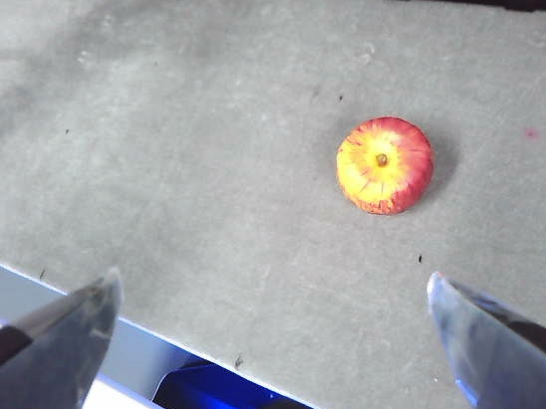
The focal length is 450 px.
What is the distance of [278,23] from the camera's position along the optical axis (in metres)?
0.467

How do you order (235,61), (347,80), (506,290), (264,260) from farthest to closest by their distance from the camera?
(235,61) → (347,80) → (264,260) → (506,290)

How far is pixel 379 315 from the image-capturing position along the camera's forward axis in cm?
34.0

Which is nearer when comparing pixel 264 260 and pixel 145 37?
pixel 264 260

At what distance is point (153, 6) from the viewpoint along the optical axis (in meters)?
0.529

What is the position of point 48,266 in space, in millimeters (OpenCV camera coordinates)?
(-217, 60, 439)

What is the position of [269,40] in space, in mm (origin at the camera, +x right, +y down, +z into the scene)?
(-4, -170, 462)

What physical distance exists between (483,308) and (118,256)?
14.56 inches

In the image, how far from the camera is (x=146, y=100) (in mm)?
479

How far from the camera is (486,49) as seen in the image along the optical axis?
0.391 m

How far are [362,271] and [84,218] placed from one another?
0.904ft

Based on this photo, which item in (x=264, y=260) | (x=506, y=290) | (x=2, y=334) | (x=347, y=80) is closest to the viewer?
(x=2, y=334)

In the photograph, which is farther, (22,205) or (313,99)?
(22,205)

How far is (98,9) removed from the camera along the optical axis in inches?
21.86

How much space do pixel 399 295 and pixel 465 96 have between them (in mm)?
180

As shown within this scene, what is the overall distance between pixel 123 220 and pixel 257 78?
192 millimetres

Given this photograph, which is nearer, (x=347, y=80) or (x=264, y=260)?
(x=264, y=260)

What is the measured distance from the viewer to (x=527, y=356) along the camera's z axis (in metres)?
0.091

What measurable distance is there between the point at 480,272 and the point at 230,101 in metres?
0.274

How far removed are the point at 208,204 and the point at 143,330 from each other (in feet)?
0.402

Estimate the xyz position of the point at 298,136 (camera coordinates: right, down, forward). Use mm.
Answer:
(23, -63, 412)

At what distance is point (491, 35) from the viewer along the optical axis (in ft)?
1.293

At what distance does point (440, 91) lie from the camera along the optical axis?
1.278ft
